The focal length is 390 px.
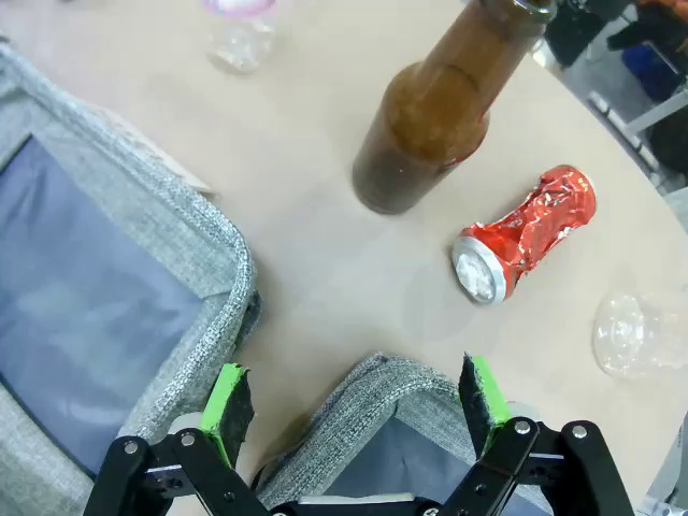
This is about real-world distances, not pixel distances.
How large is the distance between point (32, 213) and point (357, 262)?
0.255 metres

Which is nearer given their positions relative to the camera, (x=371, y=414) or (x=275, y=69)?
(x=371, y=414)

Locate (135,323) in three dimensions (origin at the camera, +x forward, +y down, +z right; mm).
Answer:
(237, 39, -141)

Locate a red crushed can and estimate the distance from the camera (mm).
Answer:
(527, 247), 252 mm

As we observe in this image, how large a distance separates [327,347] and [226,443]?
0.159 m

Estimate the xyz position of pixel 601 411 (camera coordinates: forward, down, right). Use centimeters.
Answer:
(28.9, 13.5, 23.8)

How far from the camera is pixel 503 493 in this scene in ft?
0.230

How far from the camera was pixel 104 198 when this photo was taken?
236mm

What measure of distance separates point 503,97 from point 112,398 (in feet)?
1.314

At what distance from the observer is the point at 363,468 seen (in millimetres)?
244

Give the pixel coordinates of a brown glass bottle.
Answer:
(446,119)

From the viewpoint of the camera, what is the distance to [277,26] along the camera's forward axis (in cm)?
28.8

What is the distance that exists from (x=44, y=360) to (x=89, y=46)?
0.270m

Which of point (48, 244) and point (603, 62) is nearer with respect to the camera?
point (48, 244)

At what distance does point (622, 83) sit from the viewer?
4.613ft

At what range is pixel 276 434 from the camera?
0.247m

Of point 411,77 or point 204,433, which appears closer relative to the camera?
point 204,433

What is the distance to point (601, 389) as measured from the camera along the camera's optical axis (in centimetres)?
29.2

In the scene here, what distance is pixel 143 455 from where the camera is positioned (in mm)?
82
